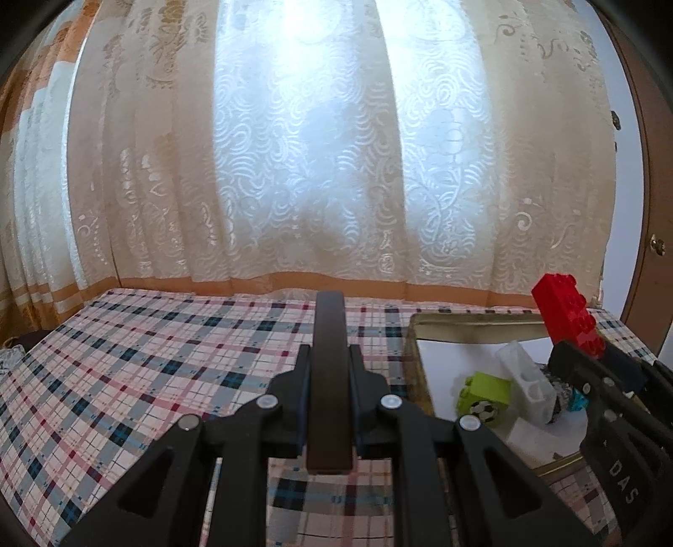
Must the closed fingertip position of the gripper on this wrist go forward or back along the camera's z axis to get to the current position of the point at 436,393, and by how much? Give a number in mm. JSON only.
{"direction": "forward", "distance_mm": 78}

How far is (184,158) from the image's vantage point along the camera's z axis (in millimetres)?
310

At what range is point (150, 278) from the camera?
16.82 inches

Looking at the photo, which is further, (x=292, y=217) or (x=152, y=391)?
(x=292, y=217)

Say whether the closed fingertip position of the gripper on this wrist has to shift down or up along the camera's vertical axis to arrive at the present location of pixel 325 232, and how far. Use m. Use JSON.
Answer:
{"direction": "up", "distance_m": 0.117}

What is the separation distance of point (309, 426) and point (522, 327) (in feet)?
1.03

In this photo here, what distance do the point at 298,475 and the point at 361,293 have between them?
0.944ft

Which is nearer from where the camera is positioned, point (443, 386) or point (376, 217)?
point (443, 386)

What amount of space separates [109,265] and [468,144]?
71.4 cm

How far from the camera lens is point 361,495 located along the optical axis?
0.436 feet

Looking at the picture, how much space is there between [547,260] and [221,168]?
1.778ft

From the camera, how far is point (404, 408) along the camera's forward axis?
73 mm

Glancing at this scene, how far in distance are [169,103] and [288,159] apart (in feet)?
0.77

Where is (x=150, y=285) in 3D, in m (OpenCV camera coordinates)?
(-0.362, -0.005, 0.432)

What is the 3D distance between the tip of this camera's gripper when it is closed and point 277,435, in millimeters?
68

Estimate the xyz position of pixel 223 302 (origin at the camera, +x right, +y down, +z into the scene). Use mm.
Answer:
(-173, 24, 394)

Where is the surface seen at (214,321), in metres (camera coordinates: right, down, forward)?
(-0.167, 0.048, 0.345)

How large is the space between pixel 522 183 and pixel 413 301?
0.868 ft

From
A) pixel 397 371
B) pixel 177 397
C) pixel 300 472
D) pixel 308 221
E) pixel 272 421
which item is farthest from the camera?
pixel 308 221

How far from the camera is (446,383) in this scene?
8.62 inches

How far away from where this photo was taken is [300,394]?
0.08 meters

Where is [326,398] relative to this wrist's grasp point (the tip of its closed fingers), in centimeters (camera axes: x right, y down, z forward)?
(-0.1, 0.5, -4.3)

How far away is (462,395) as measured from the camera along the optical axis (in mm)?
182

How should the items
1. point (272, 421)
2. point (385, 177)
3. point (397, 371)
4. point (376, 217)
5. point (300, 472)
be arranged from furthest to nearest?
1. point (376, 217)
2. point (385, 177)
3. point (397, 371)
4. point (300, 472)
5. point (272, 421)

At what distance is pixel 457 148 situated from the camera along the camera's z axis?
27.6 cm

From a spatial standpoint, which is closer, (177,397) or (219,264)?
(177,397)

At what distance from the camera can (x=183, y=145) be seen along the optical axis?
301 mm
